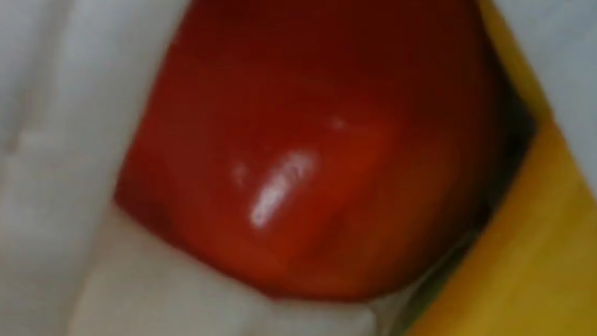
Is pixel (539, 294) less than 3.2 inches away from where the picture was taken?
no

How far does the camera sit from pixel (411, 231)? Give it in inches.
5.9 inches

the depth at pixel (273, 63)? Give it in inches.
5.7 inches

What distance is there between pixel (379, 19) and pixel (539, 294)? Give it in inches.
2.1 inches

Estimate how far from the lens pixel (276, 86) is. Give it in inches.
5.7 inches

Work out how far pixel (487, 95) is from the camera's viewpoint. Give it in inches.
5.9 inches

